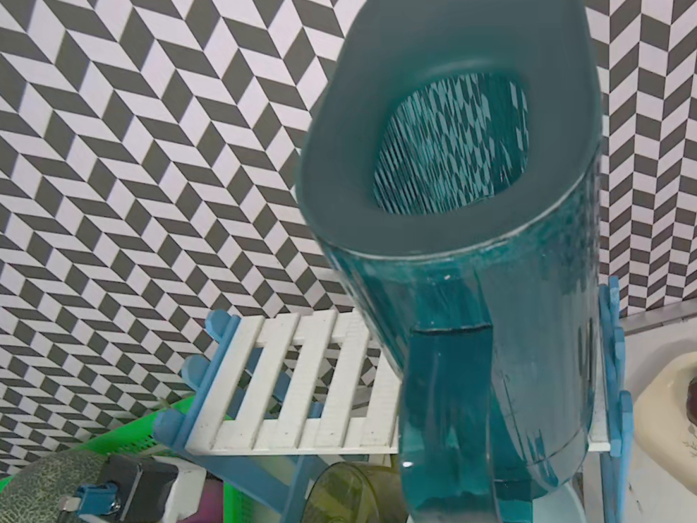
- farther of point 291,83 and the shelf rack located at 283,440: point 291,83
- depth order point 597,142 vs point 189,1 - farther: point 189,1
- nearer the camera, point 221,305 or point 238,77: point 238,77
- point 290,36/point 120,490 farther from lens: point 290,36
